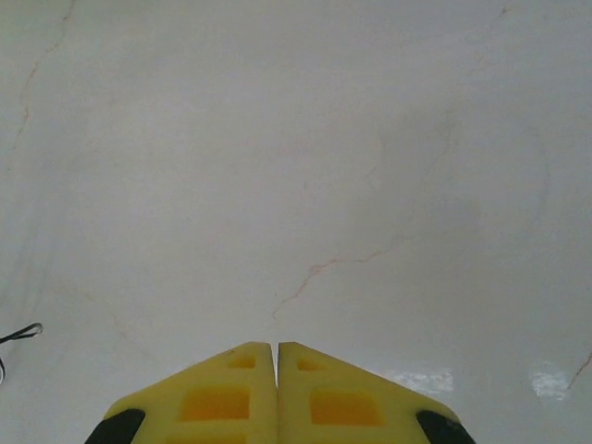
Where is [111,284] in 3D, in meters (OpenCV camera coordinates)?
(-0.091, 0.031, 0.208)

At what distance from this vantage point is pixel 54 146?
20.3 cm

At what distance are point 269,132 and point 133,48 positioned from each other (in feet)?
0.240

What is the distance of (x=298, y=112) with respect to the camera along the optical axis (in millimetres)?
171

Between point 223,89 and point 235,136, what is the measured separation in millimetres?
20

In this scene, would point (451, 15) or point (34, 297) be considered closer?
point (451, 15)

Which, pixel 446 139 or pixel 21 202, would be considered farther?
pixel 21 202

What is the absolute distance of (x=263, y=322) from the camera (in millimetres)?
191

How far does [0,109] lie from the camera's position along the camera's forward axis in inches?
8.19

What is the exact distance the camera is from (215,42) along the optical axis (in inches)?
6.86

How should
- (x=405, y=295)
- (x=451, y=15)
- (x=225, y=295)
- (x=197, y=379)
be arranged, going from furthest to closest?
(x=225, y=295) → (x=405, y=295) → (x=451, y=15) → (x=197, y=379)

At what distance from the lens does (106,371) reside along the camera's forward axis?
21.8cm

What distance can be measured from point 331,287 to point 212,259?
0.054m

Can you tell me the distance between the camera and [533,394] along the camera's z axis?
16.7 cm

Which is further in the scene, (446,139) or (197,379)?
(446,139)

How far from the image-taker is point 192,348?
202 millimetres

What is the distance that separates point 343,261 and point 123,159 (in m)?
0.110

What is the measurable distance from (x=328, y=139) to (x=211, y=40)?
0.065 meters

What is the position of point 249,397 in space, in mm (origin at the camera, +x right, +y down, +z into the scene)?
(-8, 28, 70)

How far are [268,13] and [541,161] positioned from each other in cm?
11.5

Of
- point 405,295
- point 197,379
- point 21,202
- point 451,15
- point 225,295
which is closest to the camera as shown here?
point 197,379

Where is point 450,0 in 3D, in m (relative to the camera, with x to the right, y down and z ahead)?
(0.054, -0.078, 0.151)

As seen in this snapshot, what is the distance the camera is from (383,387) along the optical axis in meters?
0.073
